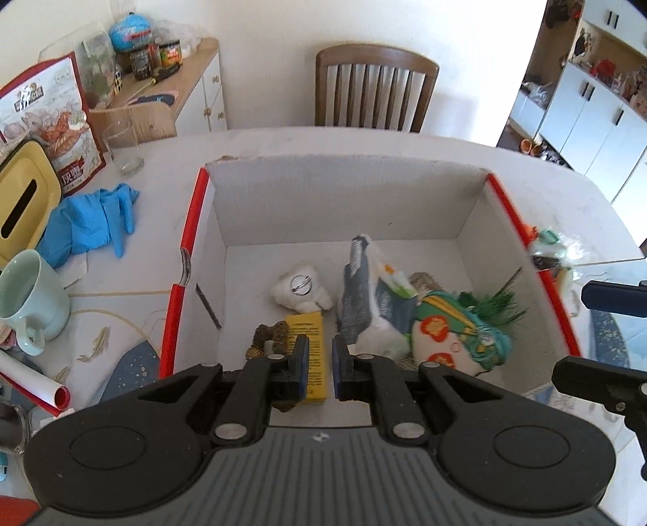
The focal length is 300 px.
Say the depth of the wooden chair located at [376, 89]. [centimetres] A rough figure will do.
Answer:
97 cm
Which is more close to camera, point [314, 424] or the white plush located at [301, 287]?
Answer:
point [314, 424]
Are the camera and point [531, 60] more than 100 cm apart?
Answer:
yep
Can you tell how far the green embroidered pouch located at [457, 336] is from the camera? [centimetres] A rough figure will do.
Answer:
19 cm
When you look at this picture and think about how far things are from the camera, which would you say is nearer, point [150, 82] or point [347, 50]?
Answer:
point [150, 82]
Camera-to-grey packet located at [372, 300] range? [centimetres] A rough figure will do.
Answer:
21 cm
